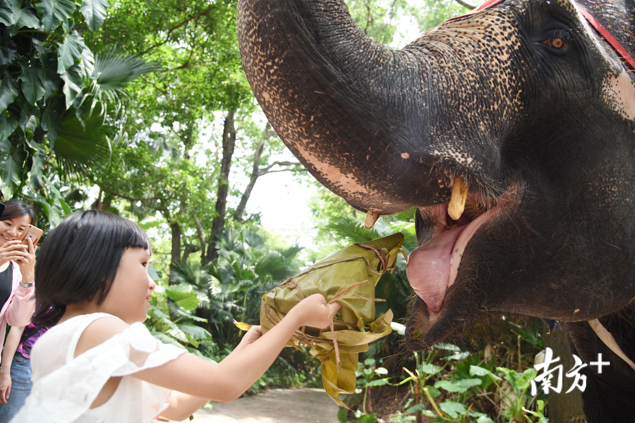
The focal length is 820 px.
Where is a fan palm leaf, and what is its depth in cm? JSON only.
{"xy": [82, 146], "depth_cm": 459.0}
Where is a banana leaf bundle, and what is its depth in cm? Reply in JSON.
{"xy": [353, 314], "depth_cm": 146.9}
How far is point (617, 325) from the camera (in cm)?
174.9
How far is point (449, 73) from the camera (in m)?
1.392
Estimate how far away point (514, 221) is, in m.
1.464
